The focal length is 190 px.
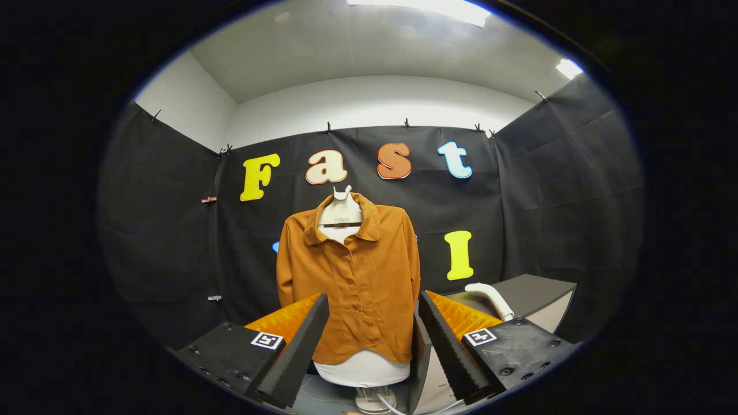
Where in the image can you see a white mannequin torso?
[362,369]

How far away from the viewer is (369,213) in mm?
546

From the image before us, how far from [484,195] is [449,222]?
323mm

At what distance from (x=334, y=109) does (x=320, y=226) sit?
1.257 meters

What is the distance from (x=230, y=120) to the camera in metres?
1.283

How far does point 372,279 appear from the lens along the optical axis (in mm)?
507

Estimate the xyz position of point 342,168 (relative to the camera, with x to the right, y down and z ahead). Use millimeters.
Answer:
(-169, -302, 1006)

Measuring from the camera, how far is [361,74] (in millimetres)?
1397

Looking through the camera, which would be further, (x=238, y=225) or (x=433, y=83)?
(x=433, y=83)

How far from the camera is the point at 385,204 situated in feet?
3.284

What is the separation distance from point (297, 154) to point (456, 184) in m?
0.969

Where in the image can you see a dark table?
[535, 294]

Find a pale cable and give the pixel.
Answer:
(383, 399)

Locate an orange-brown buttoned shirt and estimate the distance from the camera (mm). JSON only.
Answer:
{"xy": [357, 282], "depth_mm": 504}

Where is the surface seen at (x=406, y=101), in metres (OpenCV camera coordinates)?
(0.280, -1.121, 1.314)

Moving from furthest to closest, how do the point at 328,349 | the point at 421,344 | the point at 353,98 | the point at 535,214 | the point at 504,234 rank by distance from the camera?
the point at 353,98 > the point at 504,234 > the point at 535,214 > the point at 328,349 > the point at 421,344

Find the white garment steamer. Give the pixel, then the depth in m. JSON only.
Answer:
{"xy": [492, 296], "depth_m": 0.422}

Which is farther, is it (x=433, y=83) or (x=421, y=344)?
(x=433, y=83)

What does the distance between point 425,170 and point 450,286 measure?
77.2 centimetres

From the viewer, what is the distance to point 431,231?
3.245 ft

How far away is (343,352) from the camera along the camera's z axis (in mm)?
422

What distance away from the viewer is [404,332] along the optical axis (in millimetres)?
443
